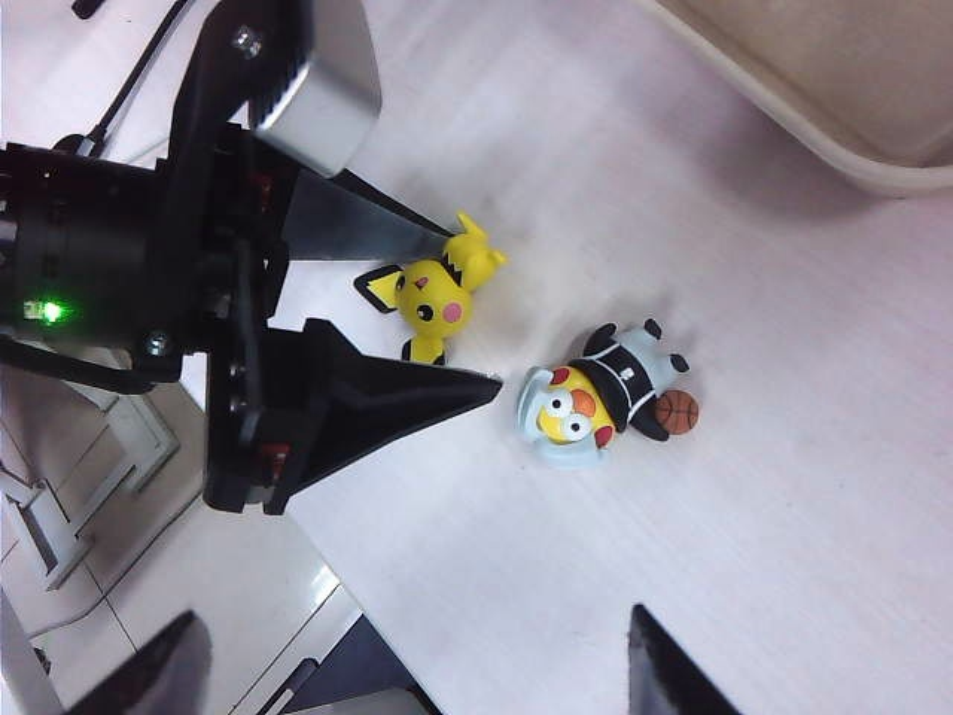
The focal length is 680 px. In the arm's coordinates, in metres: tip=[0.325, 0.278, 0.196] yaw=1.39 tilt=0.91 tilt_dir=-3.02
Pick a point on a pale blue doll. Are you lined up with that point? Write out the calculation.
Pale blue doll: pixel (603, 393)
Going straight down, the gripper lands at: (628, 591)
Gap right in the picture ≈ -0.001 m
Gap up in the picture ≈ 0.065 m
Picture right, in the arm's axes = (cos(yaw), sin(yaw)) = (cos(1.39), sin(1.39)) = (0.180, 0.984)
Picture up, in the arm's axes = (-sin(yaw), cos(yaw)) = (-0.984, 0.180)
Move = gap right * picture right + gap up * picture up = -0.001 * (0.180, 0.984) + 0.065 * (-0.984, 0.180) = (-0.064, 0.011) m
Goal = tip + move = (0.325, 0.278) + (-0.064, 0.011) = (0.261, 0.289) m
Length of the move = sqrt((-0.064)^2 + 0.011^2) = 0.065 m
Lined up (within 0.02 m)? 0.065 >= 0.02, so no
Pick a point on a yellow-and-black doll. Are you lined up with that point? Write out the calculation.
Yellow-and-black doll: pixel (435, 292)
Going straight down, the gripper lands at: (628, 591)
Gap right in the picture ≈ -0.064 m
Gap up in the picture ≈ 0.108 m
Picture right, in the arm's axes = (cos(yaw), sin(yaw)) = (cos(1.39), sin(1.39)) = (0.180, 0.984)
Picture up, in the arm's axes = (-sin(yaw), cos(yaw)) = (-0.984, 0.180)
Move = gap right * picture right + gap up * picture up = -0.064 * (0.180, 0.984) + 0.108 * (-0.984, 0.180) = (-0.118, -0.044) m
Goal = tip + move = (0.325, 0.278) + (-0.118, -0.044) = (0.207, 0.234) m
Length of the move = sqrt((-0.118)^2 + (-0.044)^2) = 0.126 m
Lined up (within 0.02 m)? 0.126 >= 0.02, so no
